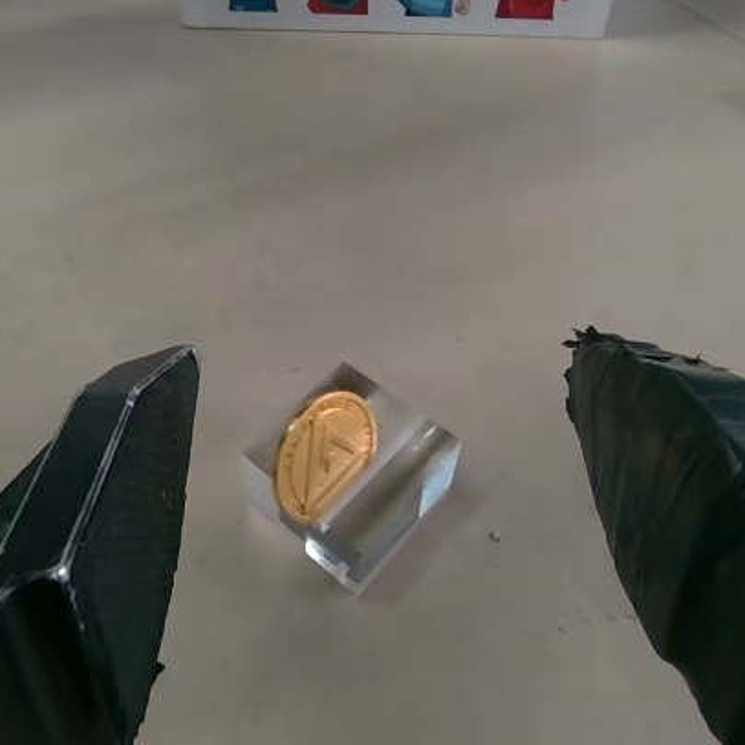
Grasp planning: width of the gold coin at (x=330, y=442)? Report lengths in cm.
1.3cm
